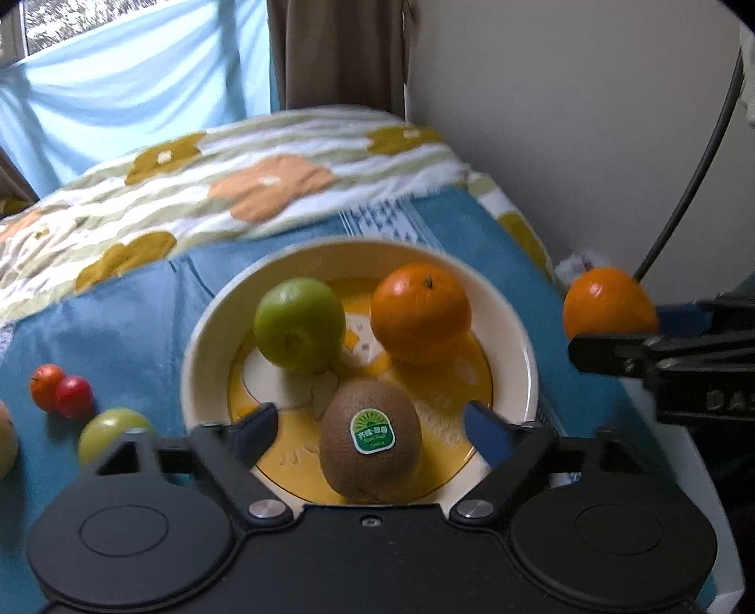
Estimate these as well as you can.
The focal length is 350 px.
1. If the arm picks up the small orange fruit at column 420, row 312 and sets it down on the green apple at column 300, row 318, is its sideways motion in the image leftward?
yes
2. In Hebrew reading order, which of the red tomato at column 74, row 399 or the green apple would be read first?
the green apple
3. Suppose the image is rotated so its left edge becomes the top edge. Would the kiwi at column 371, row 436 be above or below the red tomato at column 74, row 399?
below
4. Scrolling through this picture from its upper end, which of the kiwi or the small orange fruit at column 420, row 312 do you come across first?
the small orange fruit
